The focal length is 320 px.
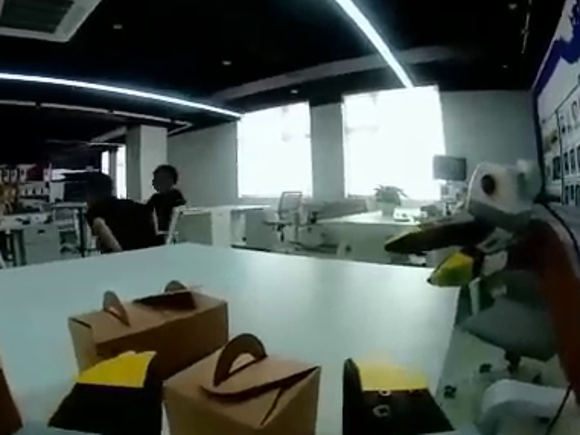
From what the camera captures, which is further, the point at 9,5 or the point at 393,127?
the point at 393,127

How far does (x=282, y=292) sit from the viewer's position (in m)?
0.715

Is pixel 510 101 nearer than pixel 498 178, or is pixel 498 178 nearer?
pixel 498 178

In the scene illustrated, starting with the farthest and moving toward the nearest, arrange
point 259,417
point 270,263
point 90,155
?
point 90,155, point 270,263, point 259,417

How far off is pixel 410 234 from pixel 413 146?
4491 millimetres

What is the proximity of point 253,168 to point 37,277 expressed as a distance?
16.430 ft

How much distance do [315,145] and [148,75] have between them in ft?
9.063

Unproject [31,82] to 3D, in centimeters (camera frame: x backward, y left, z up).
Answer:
(-296.2, 336.7, 182.4)

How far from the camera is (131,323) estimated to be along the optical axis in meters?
0.314

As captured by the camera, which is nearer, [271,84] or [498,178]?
[498,178]

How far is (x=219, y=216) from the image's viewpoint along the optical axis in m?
4.391

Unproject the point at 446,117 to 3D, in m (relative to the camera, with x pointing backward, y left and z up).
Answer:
(-4.079, -2.289, 1.389)

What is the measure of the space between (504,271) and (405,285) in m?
0.472

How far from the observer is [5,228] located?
6.959 ft

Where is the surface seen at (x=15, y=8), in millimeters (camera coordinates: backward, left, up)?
(-1275, 1878, 1525)

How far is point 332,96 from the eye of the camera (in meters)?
4.901

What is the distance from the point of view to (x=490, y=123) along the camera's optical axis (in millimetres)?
3747

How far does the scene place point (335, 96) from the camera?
15.975 feet

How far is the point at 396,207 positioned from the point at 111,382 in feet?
11.063

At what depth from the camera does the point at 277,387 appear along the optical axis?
8.51 inches

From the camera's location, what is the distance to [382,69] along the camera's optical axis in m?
4.096

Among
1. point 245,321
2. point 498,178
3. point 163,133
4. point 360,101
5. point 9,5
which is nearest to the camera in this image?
point 498,178

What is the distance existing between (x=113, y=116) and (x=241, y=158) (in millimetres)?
2449
